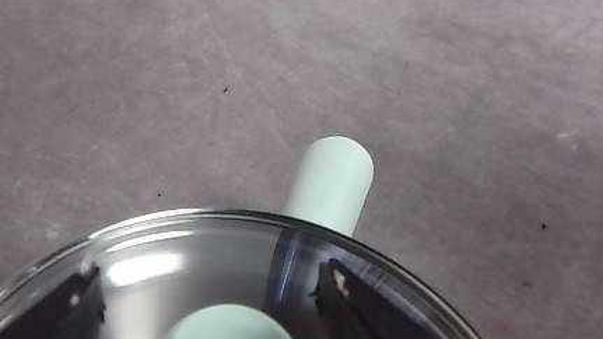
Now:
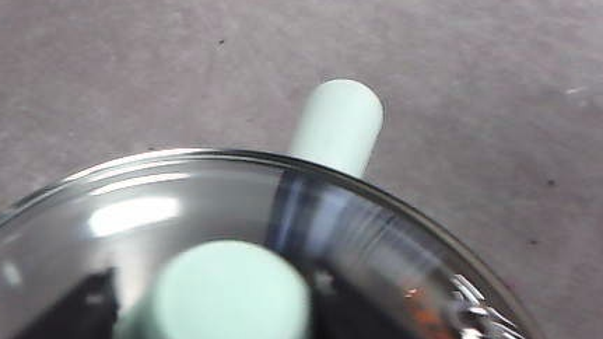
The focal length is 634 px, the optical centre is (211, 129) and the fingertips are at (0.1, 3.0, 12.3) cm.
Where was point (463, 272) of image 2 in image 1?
[446, 326]
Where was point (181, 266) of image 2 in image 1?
[187, 328]
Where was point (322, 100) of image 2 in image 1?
[316, 156]
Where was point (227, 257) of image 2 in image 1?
[228, 320]
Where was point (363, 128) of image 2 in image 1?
[354, 184]
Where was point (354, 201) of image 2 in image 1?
[348, 257]
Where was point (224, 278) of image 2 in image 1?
out of view
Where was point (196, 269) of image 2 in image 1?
[200, 332]
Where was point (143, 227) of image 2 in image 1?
[154, 279]
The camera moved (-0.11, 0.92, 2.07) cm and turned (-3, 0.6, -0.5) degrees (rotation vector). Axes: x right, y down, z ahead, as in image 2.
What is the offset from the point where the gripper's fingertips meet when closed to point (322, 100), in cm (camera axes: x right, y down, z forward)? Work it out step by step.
In image 1: (316, 156)
Lens distortion: small
Without the rotation = (316, 156) rotated by (3, -0.6, 0.5) degrees = (309, 124)
Parallax in y = 124 - 100 = 24 px
Pixels from centre = 124 - 129 = -5 px
Depth = (focal length * move down - pixels from centre * move ahead) / parallax = (634 * 0.92 - (-5) * 2.07) / 24 = (583.28 - (-10.35)) / 24 = 593.63 / 24 = 24.7 cm
Right of the camera = (x - centre x) * depth / focal length = (322 - 211) * 24.7 / 634 = 4.3 cm
Down from the camera = (y - centre y) * depth / focal length = (100 - 129) * 24.7 / 634 = -1.1 cm
Offset = (right, down, depth) - fingertips = (4.3, -1.1, 24.7) - (0.1, 3.0, 12.3) = (4.2, -4.1, 12.4) cm
Would the fingertips close on that exact spot? no
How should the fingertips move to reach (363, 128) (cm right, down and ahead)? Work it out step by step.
In image 1: (354, 184)
Lens distortion: small
Without the rotation = (354, 184) rotated by (3, -0.6, 0.5) degrees = (346, 152)
Parallax in y = 152 - 128 = 24 px
Pixels from centre = 152 - 129 = 23 px
Depth = (focal length * move down - pixels from centre * move ahead) / parallax = (634 * 0.92 - 23 * 2.07) / 24 = (583.28 - 47.61) / 24 = 535.67 / 24 = 22.3 cm
Right of the camera = (x - centre x) * depth / focal length = (363 - 211) * 22.3 / 634 = 5.3 cm
Down from the camera = (y - centre y) * depth / focal length = (128 - 129) * 22.3 / 634 = 0.0 cm
Offset = (right, down, depth) - fingertips = (5.3, 0.0, 22.3) - (0.1, 3.0, 12.3) = (5.2, -3.0, 10.0) cm
Would the fingertips close on that exact spot? no
